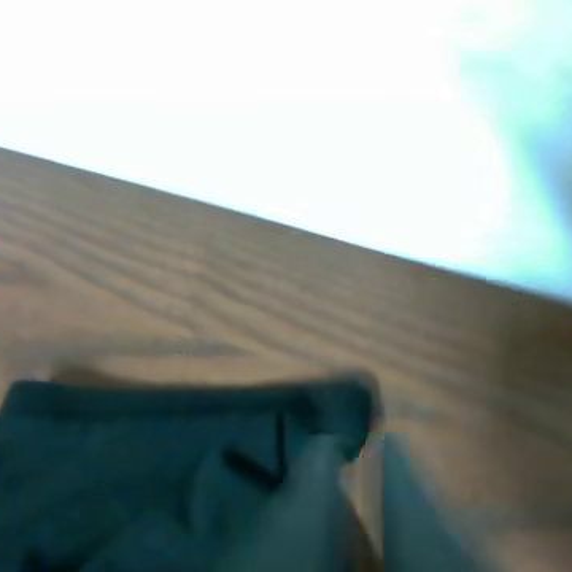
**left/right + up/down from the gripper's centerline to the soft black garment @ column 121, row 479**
Left: 8.9cm, down: 7.8cm

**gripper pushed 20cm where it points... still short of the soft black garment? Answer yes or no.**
No

